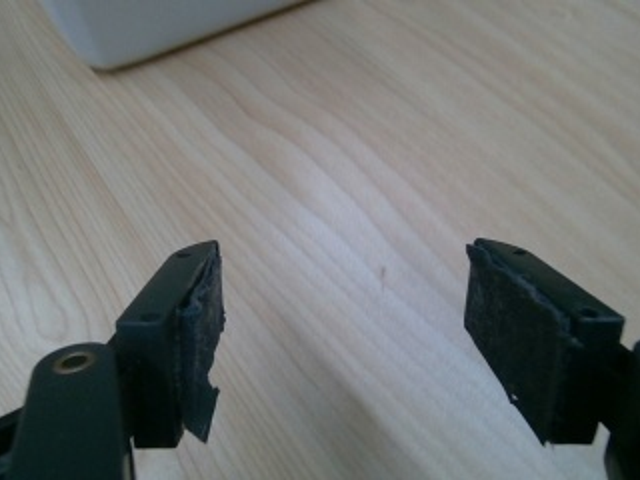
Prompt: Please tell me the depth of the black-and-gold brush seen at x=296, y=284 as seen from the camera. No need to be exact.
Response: There isn't a black-and-gold brush in this view.

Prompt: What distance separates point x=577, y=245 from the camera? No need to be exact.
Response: 18 centimeters

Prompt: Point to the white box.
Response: x=155, y=25

